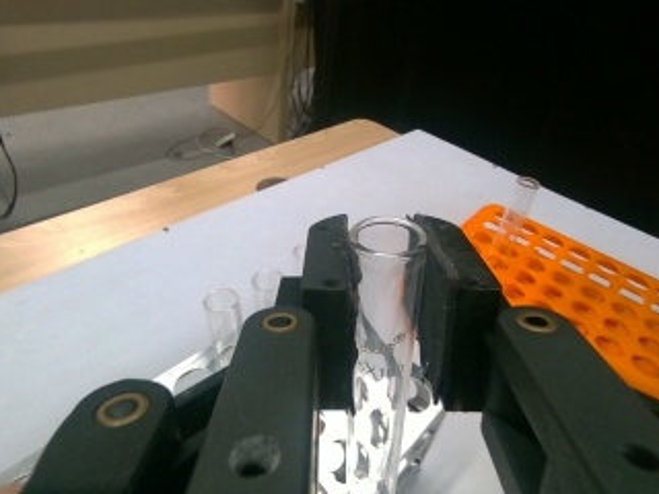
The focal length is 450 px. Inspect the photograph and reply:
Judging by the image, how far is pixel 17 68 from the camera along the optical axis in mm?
1246

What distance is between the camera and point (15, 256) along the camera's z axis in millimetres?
384

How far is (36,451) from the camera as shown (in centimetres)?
24.2

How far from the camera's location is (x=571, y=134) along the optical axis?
1067 millimetres

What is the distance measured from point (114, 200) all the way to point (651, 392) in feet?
1.565

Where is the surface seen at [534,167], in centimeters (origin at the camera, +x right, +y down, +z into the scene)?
(53.8, -20.8, 116.3)

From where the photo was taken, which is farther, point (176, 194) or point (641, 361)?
point (176, 194)

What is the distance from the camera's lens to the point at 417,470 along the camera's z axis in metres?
0.254

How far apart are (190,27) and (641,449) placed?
5.688 ft

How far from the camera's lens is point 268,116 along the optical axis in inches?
76.78

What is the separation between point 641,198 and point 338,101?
0.913m

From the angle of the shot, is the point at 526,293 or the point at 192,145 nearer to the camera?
the point at 526,293

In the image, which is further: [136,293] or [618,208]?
[618,208]

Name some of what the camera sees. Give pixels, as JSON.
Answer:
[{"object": "clear glass test tube", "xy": [384, 309]}]

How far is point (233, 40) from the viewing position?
1.646 m

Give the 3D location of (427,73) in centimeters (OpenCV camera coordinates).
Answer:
(28.9, -51.5, 131.5)

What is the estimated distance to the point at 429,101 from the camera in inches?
52.88

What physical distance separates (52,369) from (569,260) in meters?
0.379
